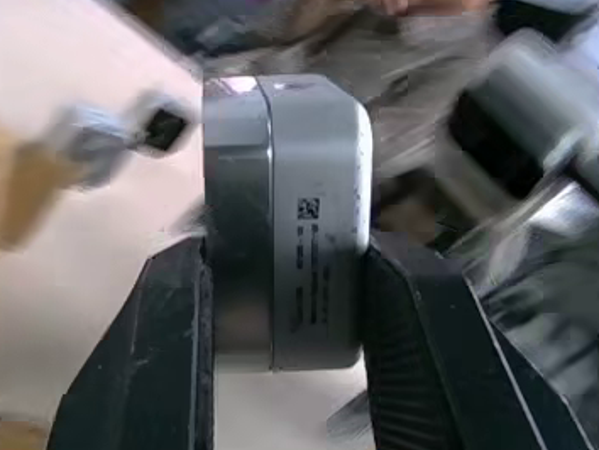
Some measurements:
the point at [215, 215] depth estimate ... 93 mm.
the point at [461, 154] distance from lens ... 236 mm.
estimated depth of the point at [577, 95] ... 214 mm.
